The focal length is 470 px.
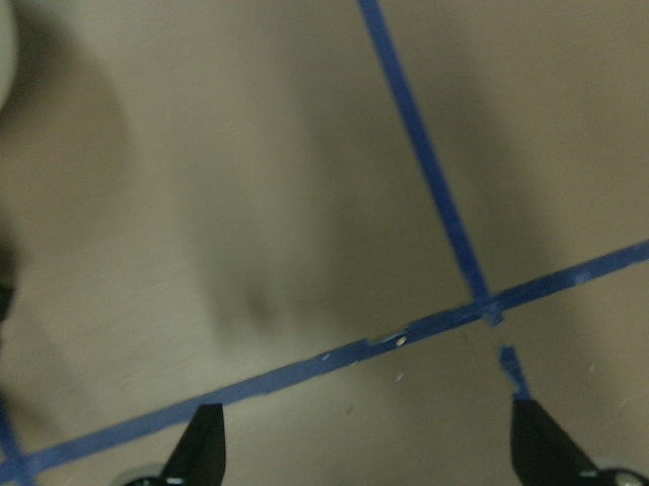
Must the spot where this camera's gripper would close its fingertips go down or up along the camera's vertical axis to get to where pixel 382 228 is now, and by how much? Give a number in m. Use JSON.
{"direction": "up", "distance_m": 0.065}

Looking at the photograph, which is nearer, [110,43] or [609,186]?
[110,43]

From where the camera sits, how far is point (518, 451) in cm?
14.0

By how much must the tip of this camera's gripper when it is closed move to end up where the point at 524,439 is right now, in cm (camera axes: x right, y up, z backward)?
(4.5, 0.1, 2.5)

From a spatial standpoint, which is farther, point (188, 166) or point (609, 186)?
point (609, 186)

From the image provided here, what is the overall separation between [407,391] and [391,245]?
7.0cm

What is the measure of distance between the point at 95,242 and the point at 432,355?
0.541ft

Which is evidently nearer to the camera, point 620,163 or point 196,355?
point 196,355

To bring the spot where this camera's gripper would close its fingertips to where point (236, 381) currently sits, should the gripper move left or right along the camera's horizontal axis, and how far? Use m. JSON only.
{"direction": "left", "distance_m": 0.054}

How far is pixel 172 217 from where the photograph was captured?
216 mm

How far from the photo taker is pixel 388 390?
22.3cm

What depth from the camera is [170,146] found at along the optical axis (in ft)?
0.714

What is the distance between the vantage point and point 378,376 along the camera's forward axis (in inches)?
8.79

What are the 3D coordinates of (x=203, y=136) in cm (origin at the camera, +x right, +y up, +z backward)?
(-5.8, 5.1, -22.0)

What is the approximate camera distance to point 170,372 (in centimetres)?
21.3

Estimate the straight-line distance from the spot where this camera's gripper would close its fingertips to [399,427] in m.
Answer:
0.072

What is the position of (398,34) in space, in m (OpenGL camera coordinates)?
(0.035, 0.105, -0.235)

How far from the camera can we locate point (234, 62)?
224 mm

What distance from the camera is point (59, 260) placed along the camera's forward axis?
209mm

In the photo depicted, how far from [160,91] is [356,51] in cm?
9.6

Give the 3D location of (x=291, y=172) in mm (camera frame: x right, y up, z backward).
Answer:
(-17, 34, -224)

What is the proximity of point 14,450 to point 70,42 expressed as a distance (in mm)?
185

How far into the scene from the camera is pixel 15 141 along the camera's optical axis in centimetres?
20.9

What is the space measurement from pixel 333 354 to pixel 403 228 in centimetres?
6.9

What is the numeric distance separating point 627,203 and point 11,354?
30.4cm
